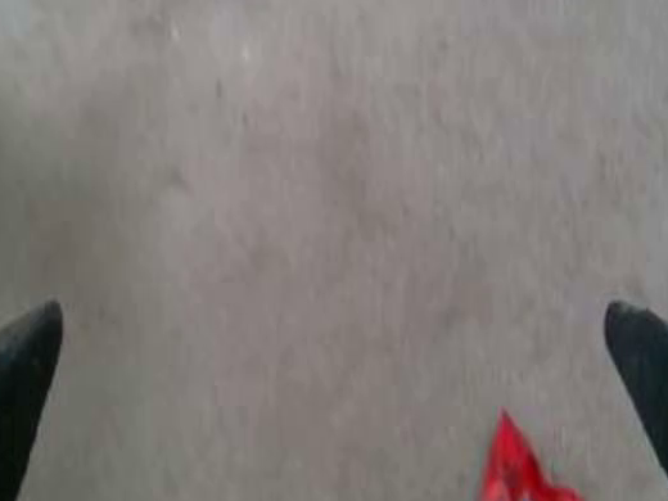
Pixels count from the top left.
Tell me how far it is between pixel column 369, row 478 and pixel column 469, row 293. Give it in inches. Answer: 3.9 inches
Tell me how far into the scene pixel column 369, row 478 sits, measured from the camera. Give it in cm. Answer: 32.3 centimetres
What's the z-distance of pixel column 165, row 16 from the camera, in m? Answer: 0.432 metres
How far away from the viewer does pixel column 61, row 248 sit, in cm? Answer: 36.5 centimetres
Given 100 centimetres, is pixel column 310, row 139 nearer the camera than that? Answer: Yes
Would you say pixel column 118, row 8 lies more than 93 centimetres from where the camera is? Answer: No
